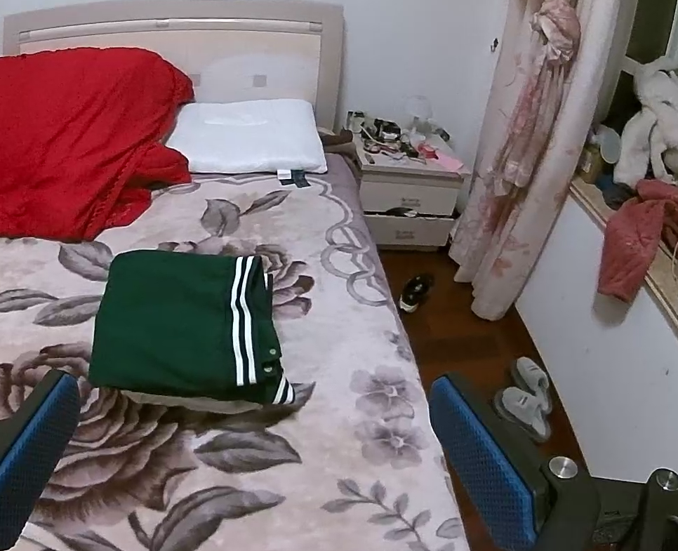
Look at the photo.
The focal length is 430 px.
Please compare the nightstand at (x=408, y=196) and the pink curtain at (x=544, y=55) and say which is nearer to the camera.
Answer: Pretty sure it's the pink curtain.
